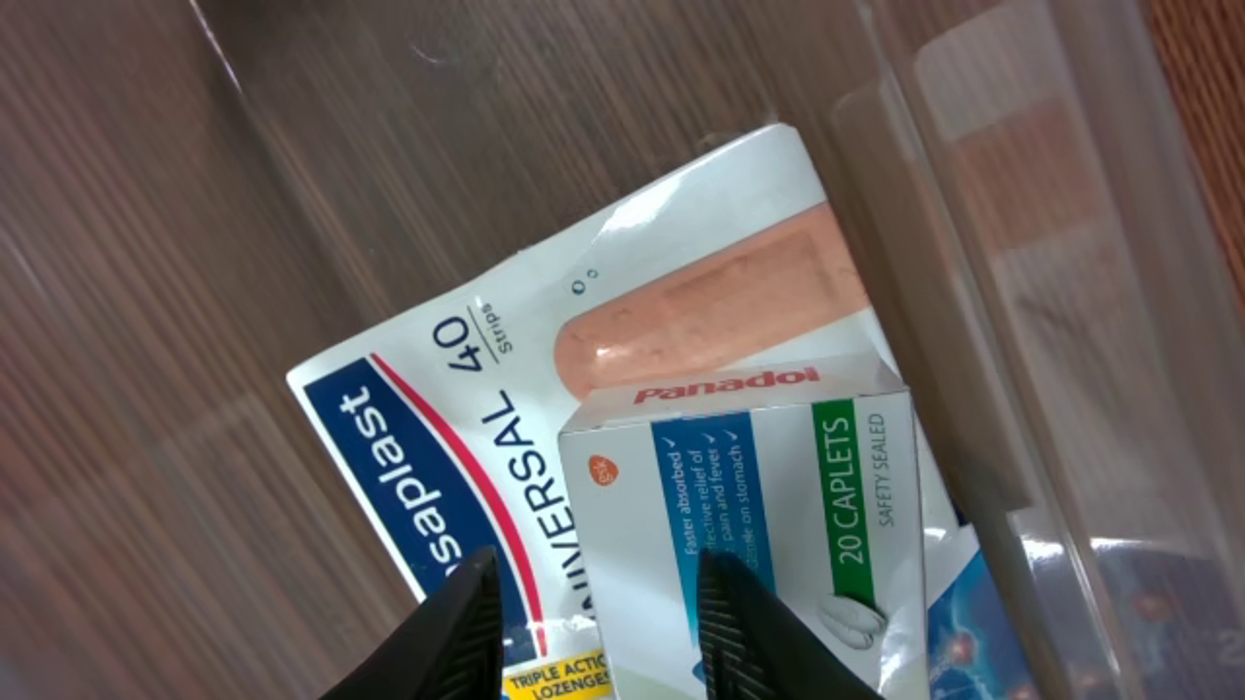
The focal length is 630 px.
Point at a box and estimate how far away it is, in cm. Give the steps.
Pixel: (749, 463)
Edges: (581, 542), (919, 525)
Size in the image = sqrt((919 - 581)**2 + (542 - 525)**2) = 338 px
Real size ~ 4.6 cm
Depth = focal length * real size / size in the image = 630 * 4.6 / 338 = 8.6 cm
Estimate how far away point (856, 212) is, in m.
0.14
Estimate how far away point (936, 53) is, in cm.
12.6
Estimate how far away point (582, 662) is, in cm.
12.8
